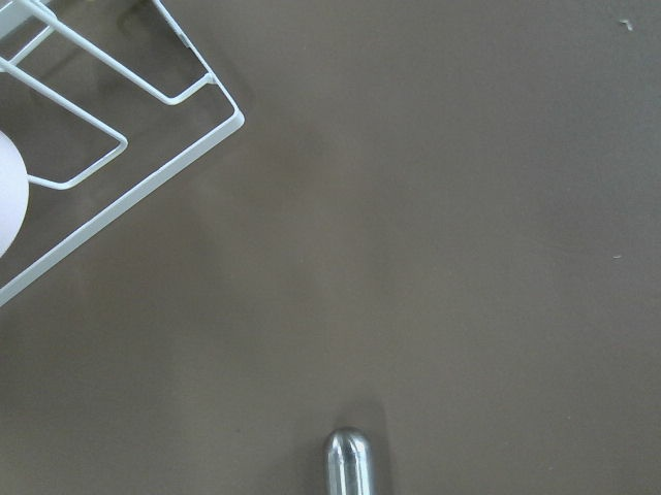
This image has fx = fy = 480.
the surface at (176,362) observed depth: 25.5 cm
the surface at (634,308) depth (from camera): 24.4 cm
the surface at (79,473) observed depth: 25.3 cm
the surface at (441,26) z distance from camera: 26.1 cm
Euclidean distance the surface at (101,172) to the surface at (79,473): 16.2 cm
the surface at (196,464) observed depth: 25.0 cm
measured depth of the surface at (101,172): 26.4 cm
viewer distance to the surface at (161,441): 25.2 cm
